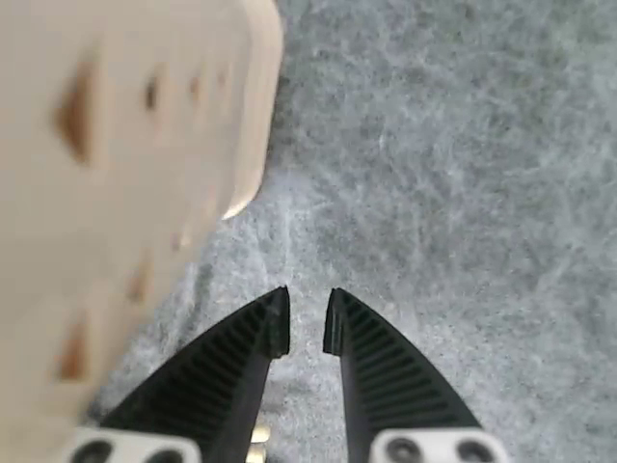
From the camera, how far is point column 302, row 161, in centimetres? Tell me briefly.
Along the camera's viewing axis, point column 302, row 161 is 14.6 centimetres out.
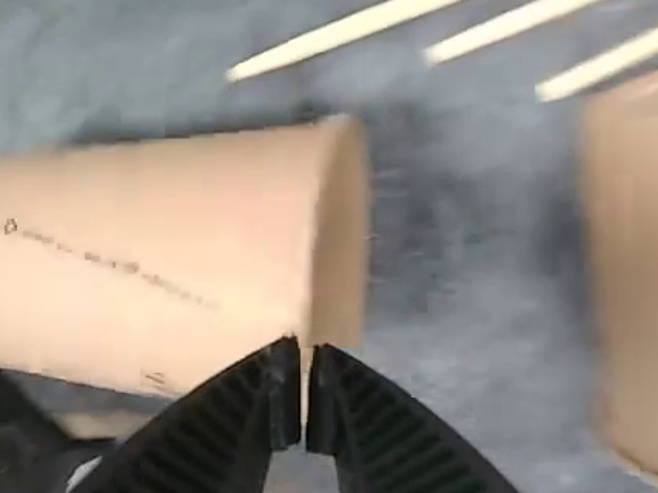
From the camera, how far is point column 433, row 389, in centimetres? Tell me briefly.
Along the camera's viewing axis, point column 433, row 389 is 22.9 centimetres out.
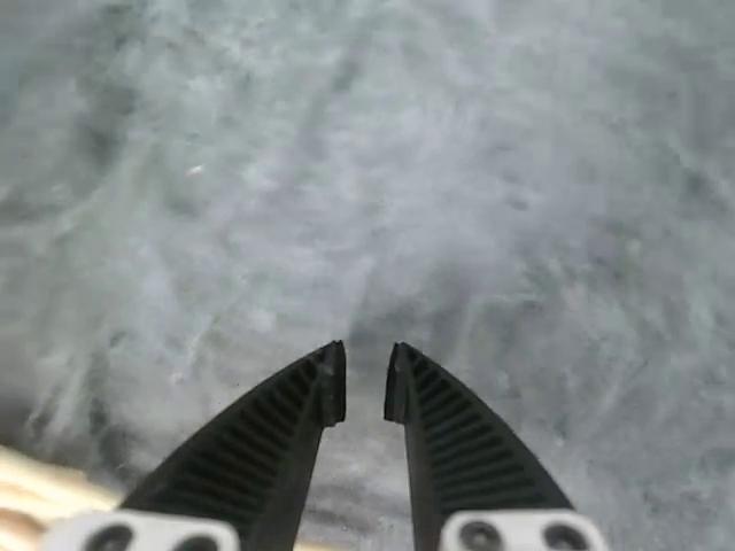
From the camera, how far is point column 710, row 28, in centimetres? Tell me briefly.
Along the camera's viewing axis, point column 710, row 28 is 12.6 centimetres out.
